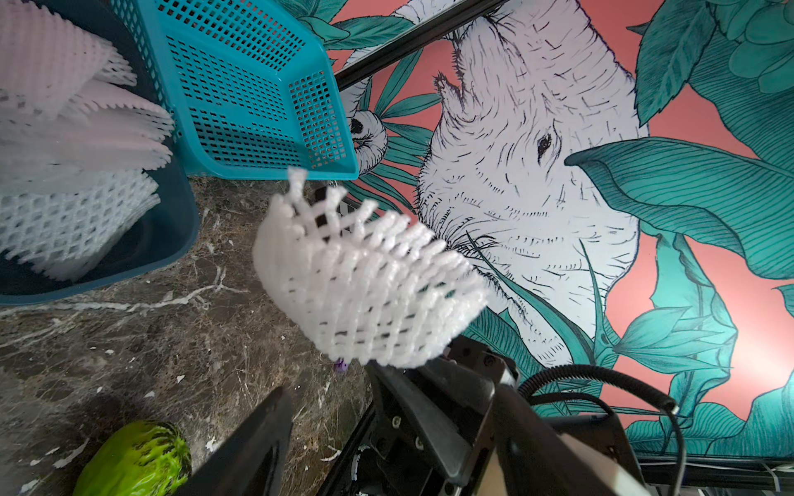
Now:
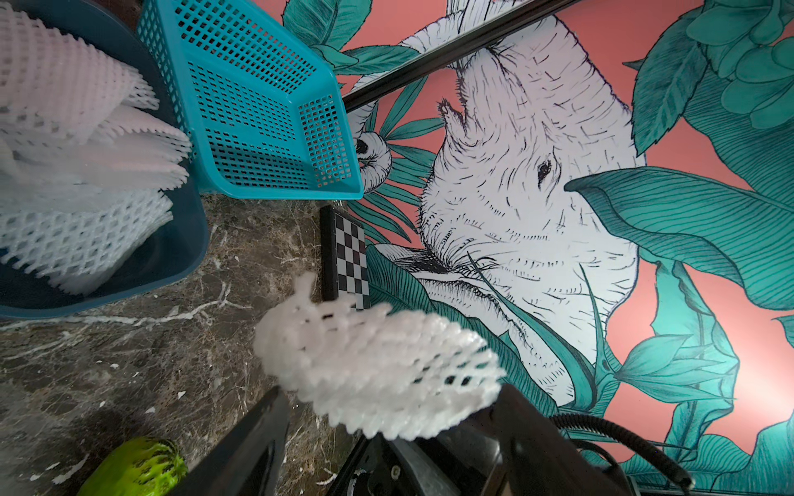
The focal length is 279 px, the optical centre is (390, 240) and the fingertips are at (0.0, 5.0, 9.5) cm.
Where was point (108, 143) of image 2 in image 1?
[81, 119]
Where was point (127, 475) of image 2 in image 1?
[127, 457]
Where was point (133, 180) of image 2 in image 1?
[112, 159]
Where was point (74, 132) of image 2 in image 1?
[42, 106]
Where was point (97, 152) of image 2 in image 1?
[70, 129]
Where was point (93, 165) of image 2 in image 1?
[66, 142]
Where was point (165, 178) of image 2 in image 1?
[146, 157]
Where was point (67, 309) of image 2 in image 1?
[55, 295]
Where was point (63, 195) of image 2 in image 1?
[37, 176]
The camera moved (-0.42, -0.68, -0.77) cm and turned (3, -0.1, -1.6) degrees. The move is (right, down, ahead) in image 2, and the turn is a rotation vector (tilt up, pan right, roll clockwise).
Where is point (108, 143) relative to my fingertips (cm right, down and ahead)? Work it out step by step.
Same point in image 1: (81, 119)
Lens distortion: small, but non-square pixels can throw off triangulation
Depth ≈ 20.4 cm
Right of the camera ≈ -20.7 cm
Down from the camera ≈ -6.7 cm
From the fingertips = (right, down, depth) − fingertips = (-20.7, -6.7, 20.4) − (0.0, 5.0, 9.5) = (-20.7, -11.7, 10.9) cm
Between the fingers? no
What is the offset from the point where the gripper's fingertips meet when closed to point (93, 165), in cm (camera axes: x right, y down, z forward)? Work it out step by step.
Same point in image 1: (66, 142)
Lens distortion: small
Corrected for the turn = (66, 142) rotated by (-3, 0.1, 1.6) degrees = (75, 150)
Shift in x = 75 − 93 = -18 px
Pixels from centre = 75 − 390 = -315 px
Depth = (focal length × move right − pixels from centre × move ahead) ÷ shift = (279 × (-0.42) − (-315) × (-0.77)) ÷ (-18) = (-117.18 − 242.55) ÷ (-18) = -359.73 ÷ (-18) = 20.0 cm
Right of the camera ≈ -21.3 cm
Down from the camera ≈ -5.1 cm
From the fingertips = (right, down, depth) − fingertips = (-21.3, -5.1, 20.0) − (0.0, 5.0, 9.5) = (-21.3, -10.1, 10.5) cm
Between the fingers? no
